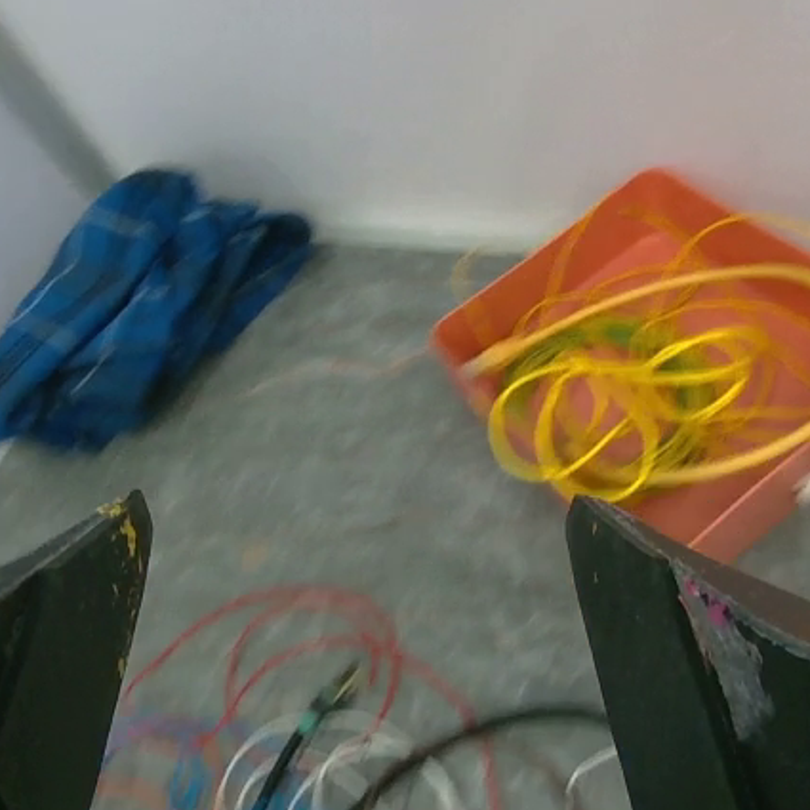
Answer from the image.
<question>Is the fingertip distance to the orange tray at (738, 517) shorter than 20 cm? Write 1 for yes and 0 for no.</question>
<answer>0</answer>
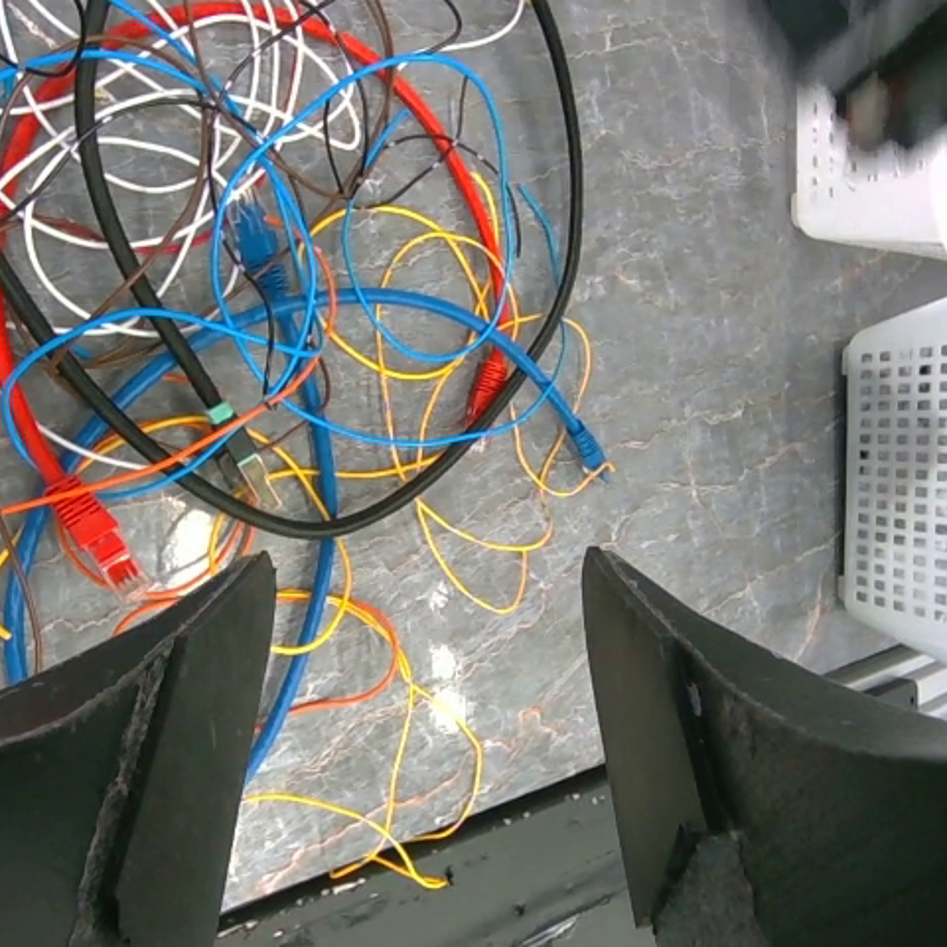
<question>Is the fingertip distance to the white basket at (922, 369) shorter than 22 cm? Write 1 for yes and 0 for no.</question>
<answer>0</answer>
